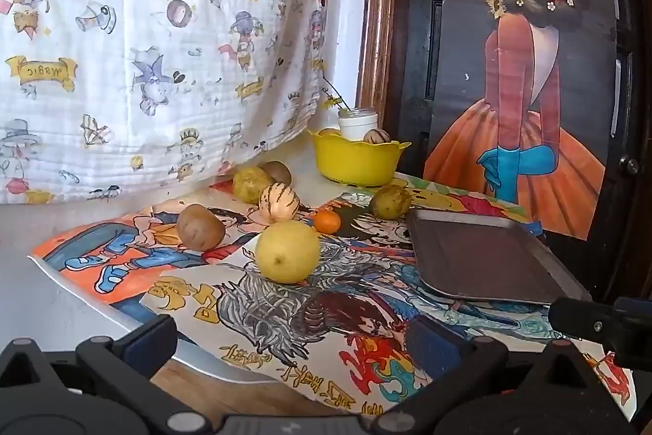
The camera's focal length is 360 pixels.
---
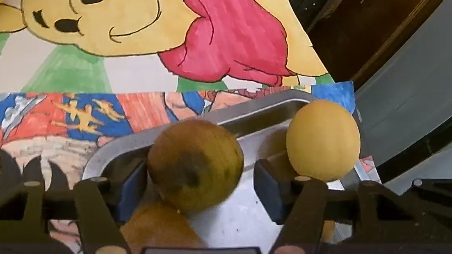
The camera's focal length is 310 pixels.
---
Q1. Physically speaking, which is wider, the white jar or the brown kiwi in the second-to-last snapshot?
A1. the white jar

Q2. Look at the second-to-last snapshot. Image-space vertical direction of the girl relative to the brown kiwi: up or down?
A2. up

